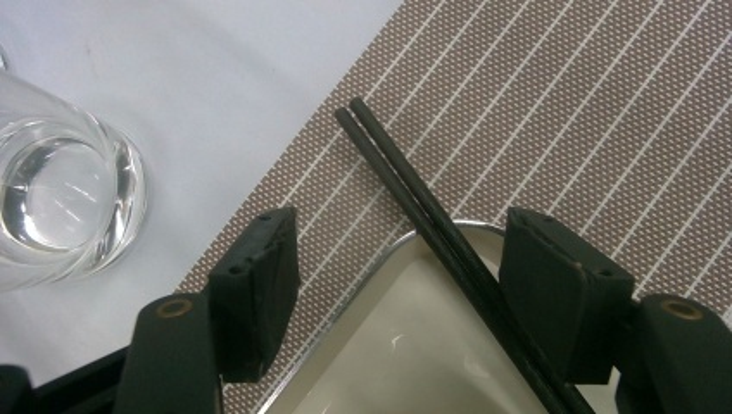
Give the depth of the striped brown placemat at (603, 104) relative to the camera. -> 13.3 cm
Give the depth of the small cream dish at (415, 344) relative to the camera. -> 12.9 cm
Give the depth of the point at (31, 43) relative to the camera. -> 15.6 cm
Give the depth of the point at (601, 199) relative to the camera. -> 12.9 cm
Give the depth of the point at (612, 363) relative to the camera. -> 6.9 cm
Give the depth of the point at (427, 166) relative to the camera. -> 13.6 cm
